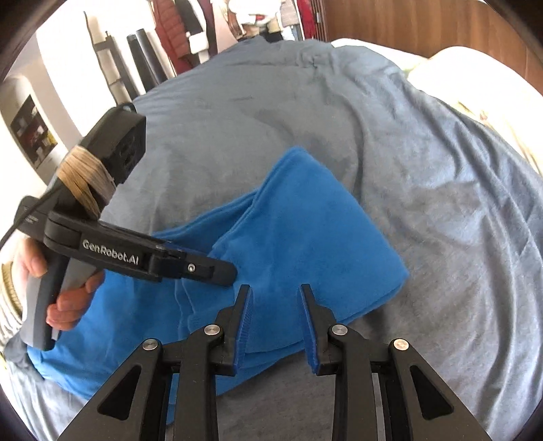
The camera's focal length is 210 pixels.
Q: Does the pants at column 305, row 230 lie beyond 20 centimeters of the camera?
A. No
B. Yes
A: A
Q: Depth estimate for the spot at pixel column 126, row 216, please.
A. 52.0 centimeters
B. 12.2 centimeters
C. 25.2 centimeters
D. 5.9 centimeters
A: C
Q: whats closer to the camera the spot at pixel column 188, row 270 or the spot at pixel column 125, row 247
A. the spot at pixel column 125, row 247
B. the spot at pixel column 188, row 270
A: A
Q: The pants at column 305, row 230 from the spot at pixel column 126, row 216, distance?
A. 26.6 centimeters
B. 17.1 centimeters
A: A
Q: Is the spot at pixel column 280, row 238 farther from the camera than the spot at pixel column 131, row 187, or is it the other way around?
A. the spot at pixel column 280, row 238
B. the spot at pixel column 131, row 187
A: B
Q: Find the depth of the spot at pixel column 306, row 405.
A. 10.8 centimeters
B. 5.1 centimeters
A: A
Q: What's the camera depth reading for the spot at pixel column 301, row 178?
A. 6.2 centimeters
B. 9.5 centimeters
C. 22.3 centimeters
D. 14.5 centimeters
A: D
Q: Between the spot at pixel column 188, row 270 and the spot at pixel column 280, row 238, what's the distance?
A. 6.3 centimeters
B. 18.8 centimeters
C. 10.9 centimeters
D. 3.6 centimeters
A: A
